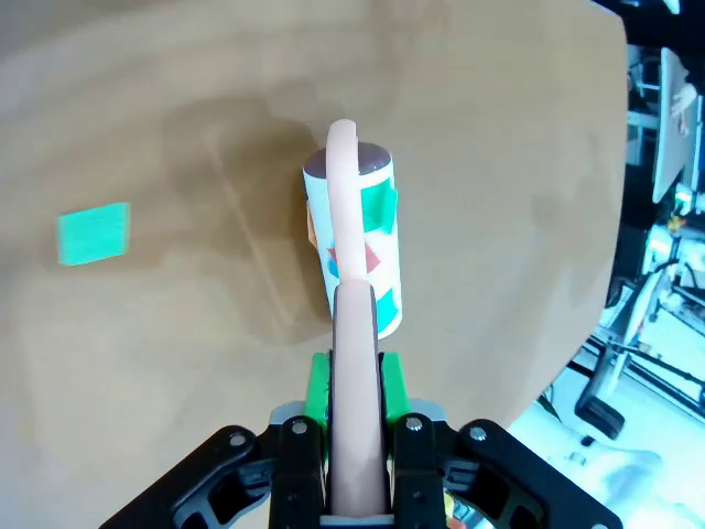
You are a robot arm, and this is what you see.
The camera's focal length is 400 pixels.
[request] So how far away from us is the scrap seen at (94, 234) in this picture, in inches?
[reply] Approx. 5.8 inches
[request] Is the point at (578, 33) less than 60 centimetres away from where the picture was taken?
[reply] Yes
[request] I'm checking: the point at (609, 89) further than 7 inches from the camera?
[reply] Yes
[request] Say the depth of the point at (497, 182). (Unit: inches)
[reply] Approx. 12.4 inches
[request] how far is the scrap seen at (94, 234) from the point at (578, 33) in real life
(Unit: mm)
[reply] Approx. 487 millimetres
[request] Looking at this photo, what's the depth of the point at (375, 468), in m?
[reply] Approx. 0.101 metres
